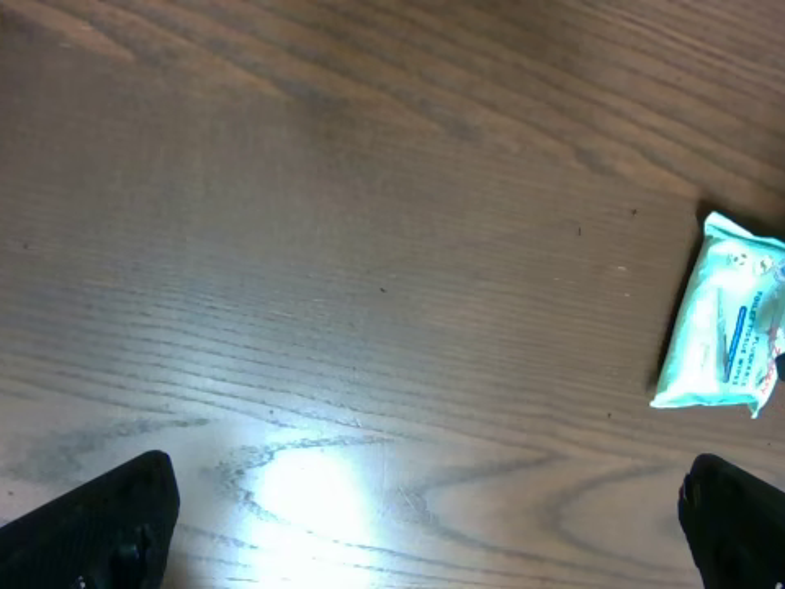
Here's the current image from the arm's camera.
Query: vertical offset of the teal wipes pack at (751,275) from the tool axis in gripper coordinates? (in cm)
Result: Down: 6.6 cm.
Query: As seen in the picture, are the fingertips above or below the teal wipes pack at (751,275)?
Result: Below.
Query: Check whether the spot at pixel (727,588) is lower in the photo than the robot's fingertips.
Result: Yes.
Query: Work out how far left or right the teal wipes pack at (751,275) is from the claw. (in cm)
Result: Right: 21.1 cm.
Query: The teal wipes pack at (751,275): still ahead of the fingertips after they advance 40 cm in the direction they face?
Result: No.
